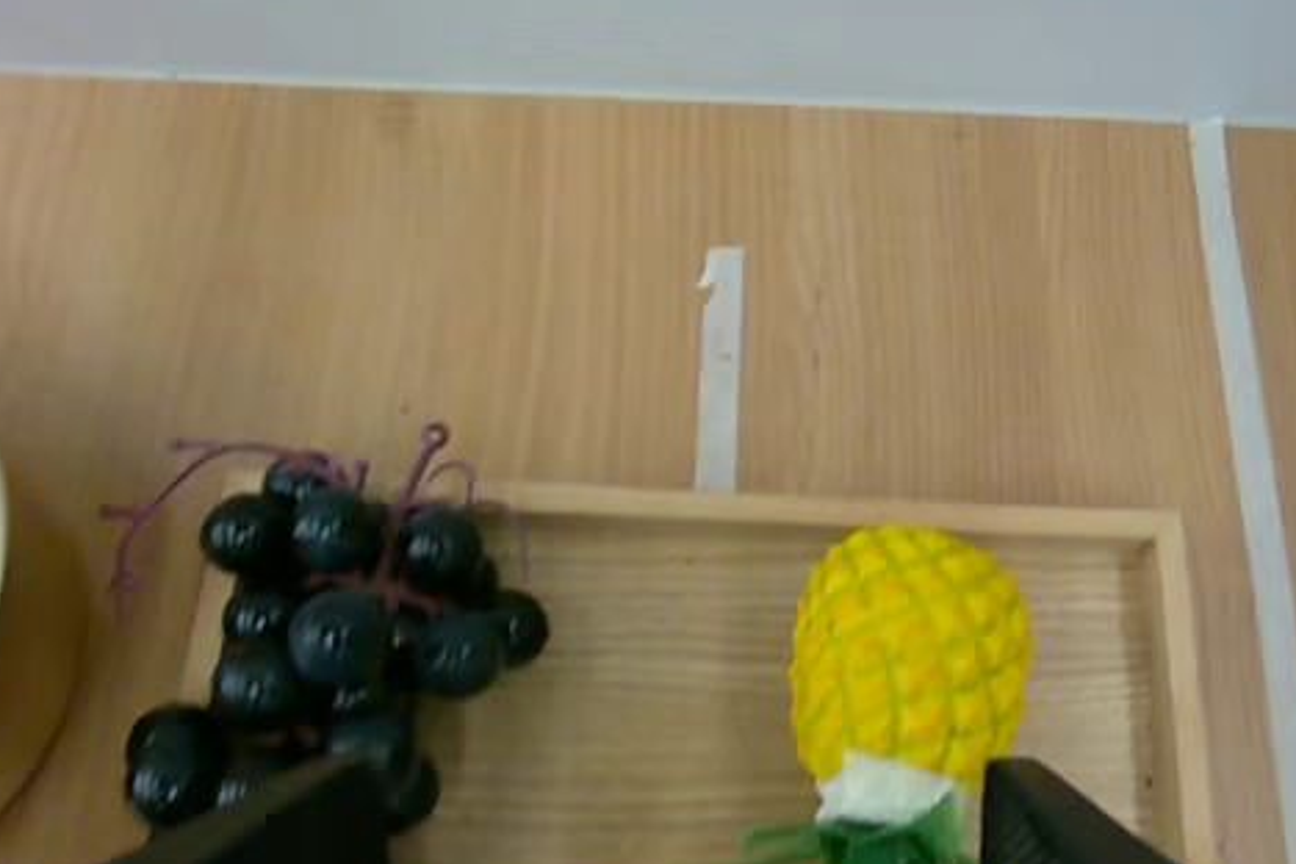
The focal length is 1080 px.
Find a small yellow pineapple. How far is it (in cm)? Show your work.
Location: (912, 643)
Endpoints: (797, 650), (1032, 663)
Span in pixels = √((1032 - 797)² + (663 - 650)²) = 235 px
Physical span ≈ 5.4 cm
Depth = focal length × physical span / span in pixels = 1080 × 5.4 / 235 = 24.8 cm
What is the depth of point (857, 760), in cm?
23.1
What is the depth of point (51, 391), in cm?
31.7
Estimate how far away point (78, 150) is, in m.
0.345
